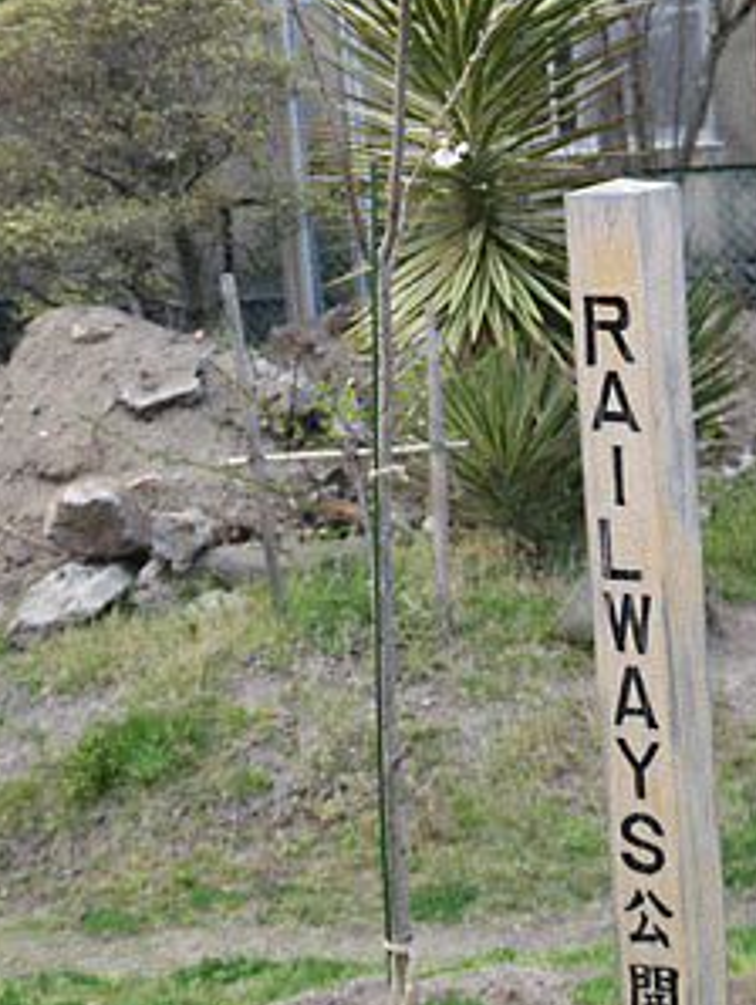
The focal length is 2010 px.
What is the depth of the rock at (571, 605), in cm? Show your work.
Edge pixels: (583, 570), (585, 647)
Real size ~ 31.5 cm
Apparent size = sqrt((585 - 583)**2 + (647 - 570)**2) = 77 px
Depth = focal length * real size / apparent size = 2010 * 31.5 / 77 = 822.3 cm
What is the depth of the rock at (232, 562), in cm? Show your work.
Edge pixels: (198, 570), (265, 565)
Real size ~ 29.9 cm
Apparent size = sqrt((265 - 198)**2 + (570 - 565)**2) = 67 px
Depth = focal length * real size / apparent size = 2010 * 29.9 / 67 = 897.0 cm
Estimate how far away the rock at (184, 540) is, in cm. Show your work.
Edge pixels: (149, 539), (217, 539)
Real size ~ 30.6 cm
Apparent size = 217 - 149 = 68 px
Depth = focal length * real size / apparent size = 2010 * 30.6 / 68 = 904.5 cm
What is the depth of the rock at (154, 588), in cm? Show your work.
Edge pixels: (151, 560), (151, 609)
Real size ~ 22.0 cm
Apparent size = 609 - 560 = 49 px
Depth = focal length * real size / apparent size = 2010 * 22.0 / 49 = 902.4 cm
